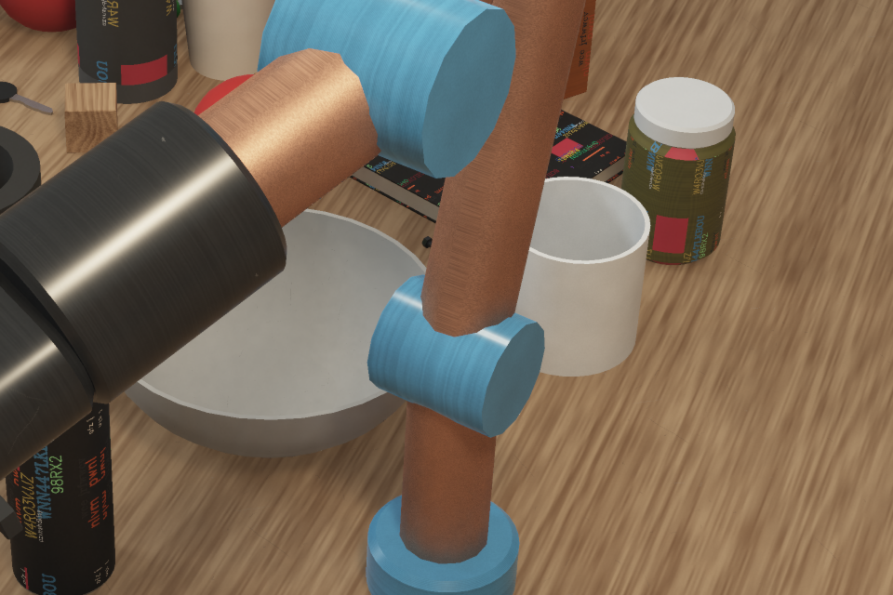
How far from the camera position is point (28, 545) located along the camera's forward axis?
1225 mm

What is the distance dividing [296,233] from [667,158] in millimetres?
226

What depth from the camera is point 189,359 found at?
1.398 m

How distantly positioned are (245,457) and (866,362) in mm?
376

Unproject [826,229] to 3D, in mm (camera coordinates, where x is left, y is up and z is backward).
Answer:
(-242, 43, -1545)

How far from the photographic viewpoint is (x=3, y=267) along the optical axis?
2.475 feet

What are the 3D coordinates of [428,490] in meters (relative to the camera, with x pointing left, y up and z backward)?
(0.009, -0.096, -1.207)

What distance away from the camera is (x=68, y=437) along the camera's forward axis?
3.867 ft

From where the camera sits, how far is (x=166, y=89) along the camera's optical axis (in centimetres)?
162.7

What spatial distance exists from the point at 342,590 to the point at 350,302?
21.6 cm

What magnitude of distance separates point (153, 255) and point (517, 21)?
1.237 ft

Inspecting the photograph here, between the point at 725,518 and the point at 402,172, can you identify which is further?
the point at 402,172

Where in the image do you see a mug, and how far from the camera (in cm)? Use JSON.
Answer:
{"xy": [585, 292], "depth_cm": 137.7}

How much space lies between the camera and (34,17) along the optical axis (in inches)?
64.88

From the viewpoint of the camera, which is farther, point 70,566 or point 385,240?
point 385,240

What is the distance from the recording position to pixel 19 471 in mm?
1196

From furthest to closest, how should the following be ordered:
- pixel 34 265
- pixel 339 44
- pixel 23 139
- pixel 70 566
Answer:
1. pixel 23 139
2. pixel 70 566
3. pixel 339 44
4. pixel 34 265

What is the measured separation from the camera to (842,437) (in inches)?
54.47
